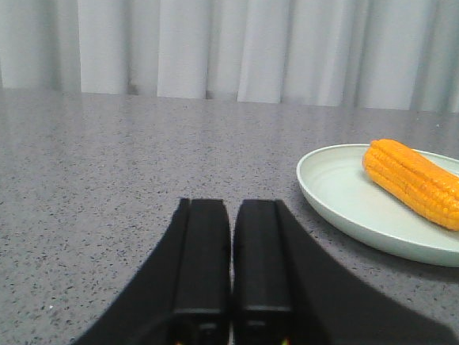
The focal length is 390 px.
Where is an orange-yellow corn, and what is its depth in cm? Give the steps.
Location: (438, 194)
Edge pixels: (413, 209), (439, 166)
Size in pixels = √((439 − 413)² + (209 − 166)²) = 50 px
Real size ≈ 4.3 cm
Depth = focal length × real size ÷ size in pixels = 390 × 4.3 ÷ 50 = 33.5 cm
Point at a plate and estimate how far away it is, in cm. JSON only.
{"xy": [336, 185], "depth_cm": 38.0}
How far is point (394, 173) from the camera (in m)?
0.35
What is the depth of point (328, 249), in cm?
28.6
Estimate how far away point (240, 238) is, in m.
0.10
